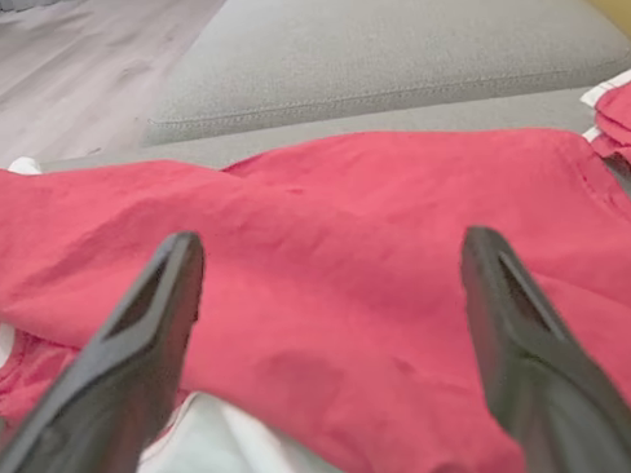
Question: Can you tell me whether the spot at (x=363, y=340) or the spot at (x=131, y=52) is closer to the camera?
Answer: spot at (x=363, y=340)

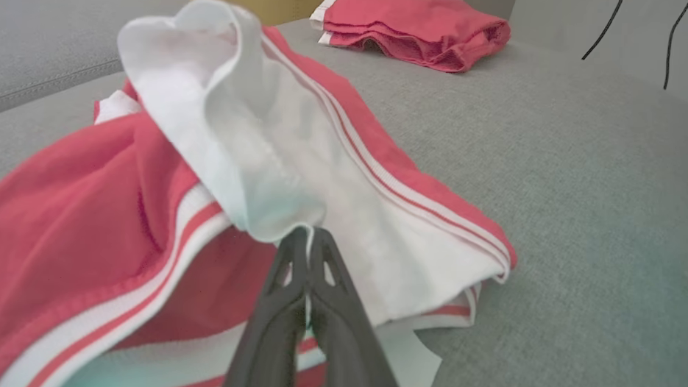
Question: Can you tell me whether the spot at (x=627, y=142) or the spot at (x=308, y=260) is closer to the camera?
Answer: spot at (x=308, y=260)

